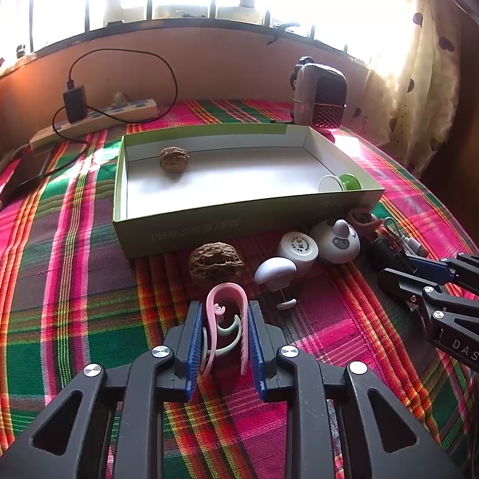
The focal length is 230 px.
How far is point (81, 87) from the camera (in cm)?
27.1
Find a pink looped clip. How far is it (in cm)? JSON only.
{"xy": [226, 320], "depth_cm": 11.9}
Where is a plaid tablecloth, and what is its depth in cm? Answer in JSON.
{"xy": [49, 295], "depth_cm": 12.4}
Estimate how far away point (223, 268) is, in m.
0.123
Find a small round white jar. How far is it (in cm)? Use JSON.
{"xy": [297, 252], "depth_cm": 13.9}
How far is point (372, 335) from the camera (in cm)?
12.2
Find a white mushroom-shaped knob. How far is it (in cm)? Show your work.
Pixel: (275, 272)
Endpoints: (267, 288), (283, 257)
Span in pixels = sqrt((283 - 267)^2 + (288 - 257)^2) = 35 px
True span: about 2.0 cm
Distance = focal length * true span / span in pixels = 230 * 2.0 / 35 = 13.1 cm
